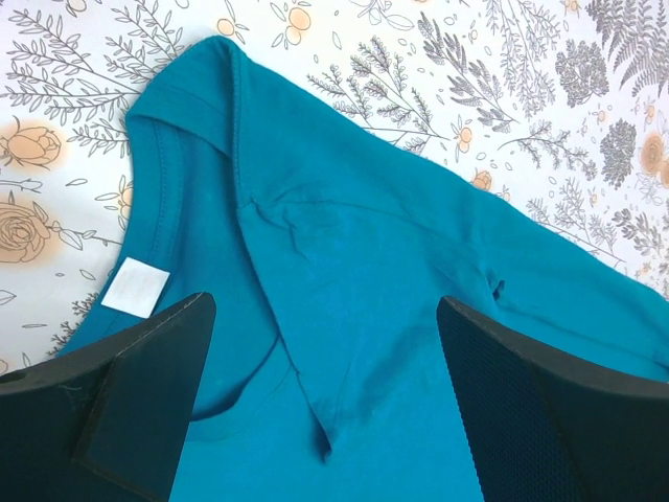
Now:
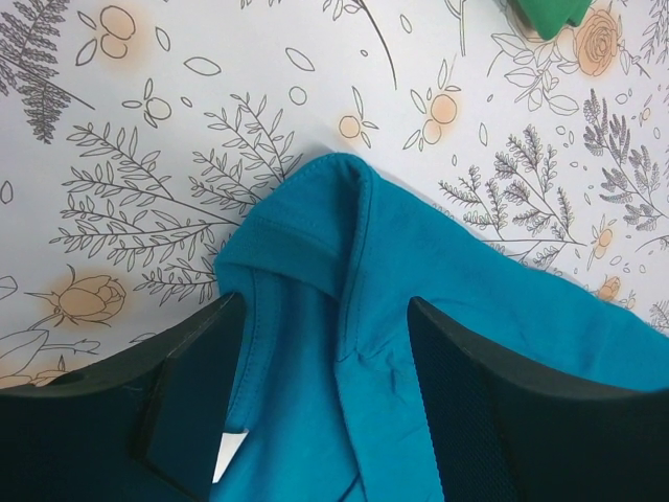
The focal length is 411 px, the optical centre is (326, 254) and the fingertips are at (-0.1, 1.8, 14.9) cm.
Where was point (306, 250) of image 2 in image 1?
[198, 111]
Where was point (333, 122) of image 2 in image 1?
[213, 23]
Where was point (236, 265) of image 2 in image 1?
[142, 117]
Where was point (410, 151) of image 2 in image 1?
[277, 49]
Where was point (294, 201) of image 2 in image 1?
[183, 71]
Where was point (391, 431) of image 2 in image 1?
[300, 287]
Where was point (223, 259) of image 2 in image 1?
[131, 113]
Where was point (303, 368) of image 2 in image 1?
[207, 210]
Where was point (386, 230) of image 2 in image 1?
[262, 101]
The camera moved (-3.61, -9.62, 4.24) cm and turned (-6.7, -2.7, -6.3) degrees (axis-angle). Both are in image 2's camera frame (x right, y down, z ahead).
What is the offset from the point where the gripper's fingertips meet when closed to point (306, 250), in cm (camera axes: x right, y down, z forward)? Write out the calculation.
In image 1: (198, 111)
Lens distortion: small
With the camera's turn undone = (198, 111) rotated by (6.7, 2.7, 6.3) degrees = (233, 44)
Shift in y = 44 - 250 = -206 px
Pixels from centre = 44 - 254 = -210 px
Depth = (focal length * move down - pixels from centre * move ahead) / shift = (411 * (-9.62) - (-210) * 4.24) / (-206) = (-3953.82 - (-890.4)) / (-206) = -3063.42 / (-206) = 14.9 cm
Right of the camera = (x - centre x) * depth / focal length = (306 - 326) * 14.9 / 411 = -0.7 cm
Down from the camera = (y - centre y) * depth / focal length = (250 - 254) * 14.9 / 411 = -0.1 cm
Offset = (right, down, depth) - fingertips = (-0.7, -0.1, 14.9) - (-0.1, 1.8, 14.9) = (-0.6, -1.9, 0.0) cm
If I closed now, would that point be between the fingertips? maybe
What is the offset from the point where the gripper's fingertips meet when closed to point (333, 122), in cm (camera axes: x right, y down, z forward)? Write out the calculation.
In image 1: (213, 23)
Lens distortion: small
With the camera's turn undone = (213, 23) rotated by (6.7, 2.7, 6.3) degrees = (256, -53)
Shift in y = -53 - 122 = -175 px
Pixels from centre = -53 - 254 = -307 px
Depth = (focal length * move down - pixels from centre * move ahead) / shift = (411 * (-9.62) - (-307) * 4.24) / (-175) = (-3953.82 - (-1301.68)) / (-175) = -2652.14 / (-175) = 15.2 cm
Right of the camera = (x - centre x) * depth / focal length = (333 - 326) * 15.2 / 411 = 0.3 cm
Down from the camera = (y - centre y) * depth / focal length = (122 - 254) * 15.2 / 411 = -4.9 cm
Offset = (right, down, depth) - fingertips = (0.3, -4.9, 15.2) - (-0.1, 1.8, 14.9) = (0.4, -6.7, 0.3) cm
If I closed now, would that point be between the fingertips? no
